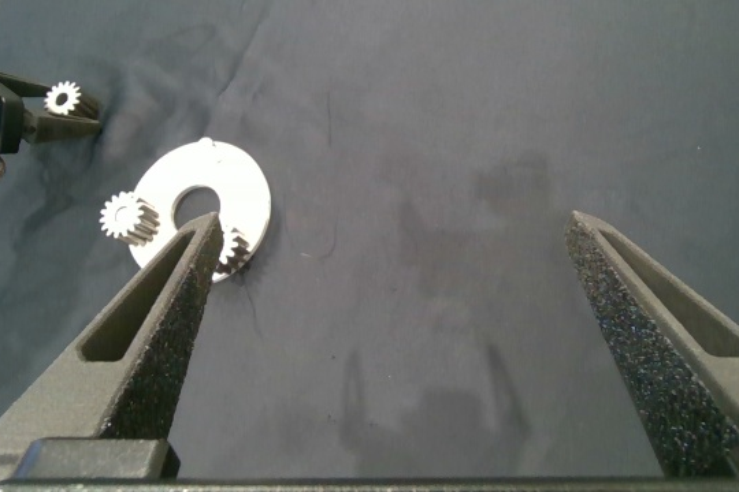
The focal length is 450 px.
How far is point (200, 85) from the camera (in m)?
0.451
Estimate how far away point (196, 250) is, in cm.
10.6
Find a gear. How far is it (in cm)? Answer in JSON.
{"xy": [129, 216], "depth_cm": 38.4}
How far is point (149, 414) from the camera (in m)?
0.080
